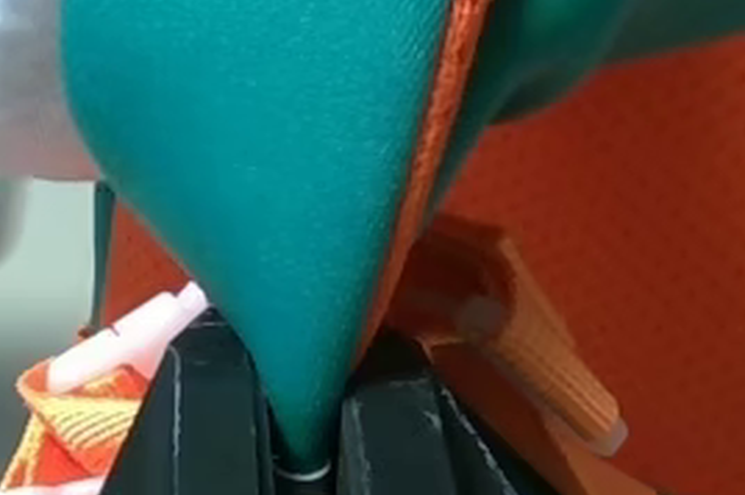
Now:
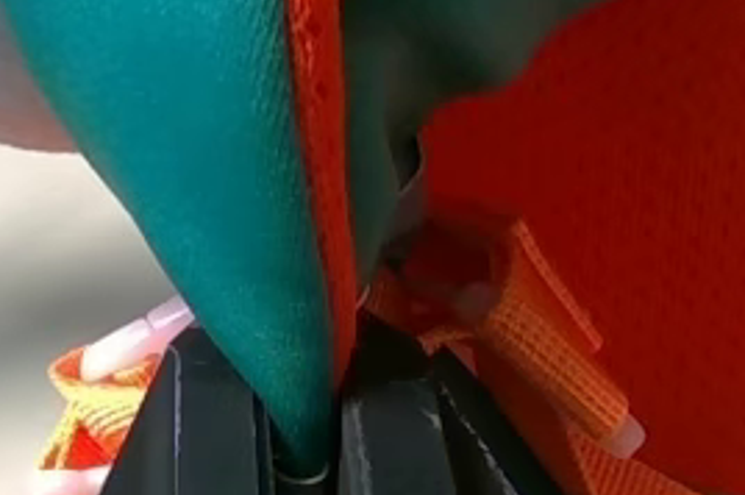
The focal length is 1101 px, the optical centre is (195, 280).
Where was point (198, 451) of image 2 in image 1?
on the gripper
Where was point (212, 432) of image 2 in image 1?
on the gripper
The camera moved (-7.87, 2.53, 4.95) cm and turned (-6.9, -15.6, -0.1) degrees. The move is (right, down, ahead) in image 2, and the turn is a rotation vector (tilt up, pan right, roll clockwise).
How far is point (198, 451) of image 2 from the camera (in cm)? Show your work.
Match in image 1: it moves with the camera, so can't triangulate
Depth ≈ 9.4 cm
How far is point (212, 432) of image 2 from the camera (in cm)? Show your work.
Match in image 1: it moves with the camera, so can't triangulate
Depth ≈ 9.6 cm
